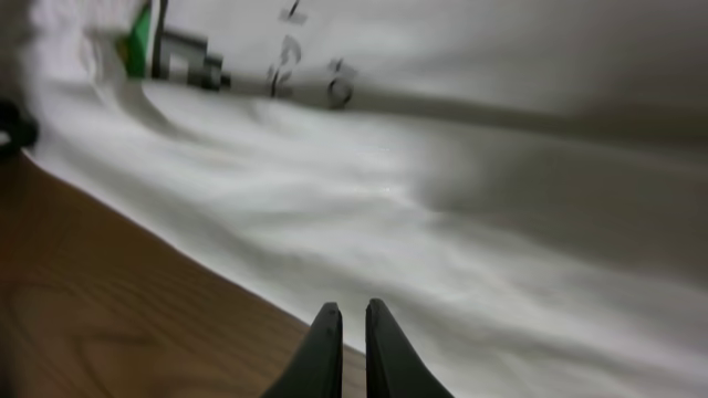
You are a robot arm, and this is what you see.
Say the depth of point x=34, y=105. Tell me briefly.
The range from the camera to point x=34, y=105 is 0.256 m.
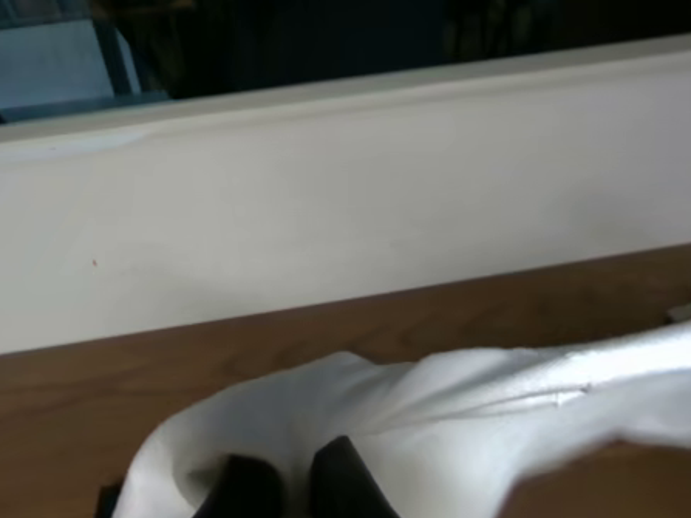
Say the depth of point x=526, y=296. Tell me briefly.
The range from the camera to point x=526, y=296 is 0.902 m.
